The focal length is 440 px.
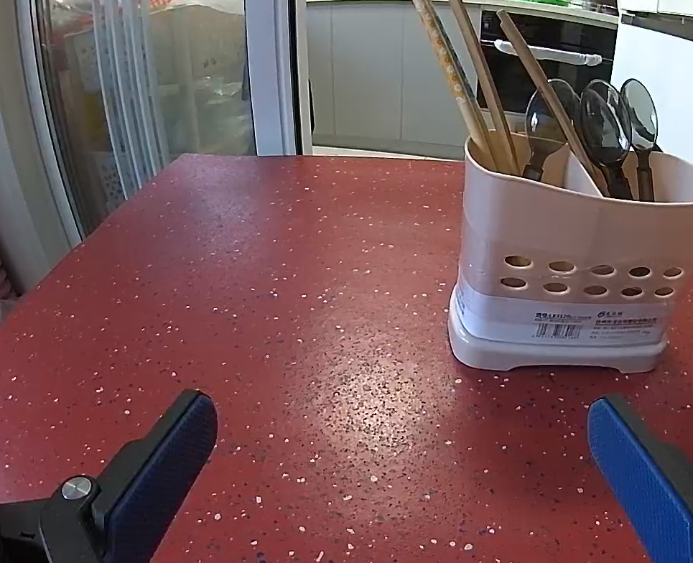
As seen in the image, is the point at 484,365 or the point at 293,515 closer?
the point at 293,515

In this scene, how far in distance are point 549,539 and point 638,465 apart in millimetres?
136

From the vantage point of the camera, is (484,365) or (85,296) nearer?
(484,365)

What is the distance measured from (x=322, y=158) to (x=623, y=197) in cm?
42.4

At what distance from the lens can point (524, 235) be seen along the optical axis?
20.9 cm

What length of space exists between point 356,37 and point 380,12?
0.16m

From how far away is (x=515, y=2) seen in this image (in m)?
1.45

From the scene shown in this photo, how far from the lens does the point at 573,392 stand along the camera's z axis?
0.25 meters

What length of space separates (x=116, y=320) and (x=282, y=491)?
208 mm

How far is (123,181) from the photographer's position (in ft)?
2.65

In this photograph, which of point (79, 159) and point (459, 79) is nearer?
point (459, 79)

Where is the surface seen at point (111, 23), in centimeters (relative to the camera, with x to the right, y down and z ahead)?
(-44.0, -45.2, 61.9)

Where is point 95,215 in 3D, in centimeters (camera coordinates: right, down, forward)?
(-63.8, -15.7, 98.2)

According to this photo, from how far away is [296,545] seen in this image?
18.6cm

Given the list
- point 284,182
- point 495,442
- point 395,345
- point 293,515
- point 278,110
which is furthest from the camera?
point 278,110

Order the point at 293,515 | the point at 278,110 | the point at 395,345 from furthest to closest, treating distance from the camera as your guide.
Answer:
the point at 278,110, the point at 395,345, the point at 293,515

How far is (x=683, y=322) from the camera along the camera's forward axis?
11.02 inches

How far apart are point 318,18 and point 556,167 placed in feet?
6.40

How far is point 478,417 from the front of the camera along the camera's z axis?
240 millimetres

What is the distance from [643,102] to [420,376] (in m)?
0.23

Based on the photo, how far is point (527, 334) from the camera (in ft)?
0.82

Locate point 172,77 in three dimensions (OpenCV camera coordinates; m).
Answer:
(-0.325, -0.361, 0.702)

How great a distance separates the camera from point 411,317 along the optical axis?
1.033ft
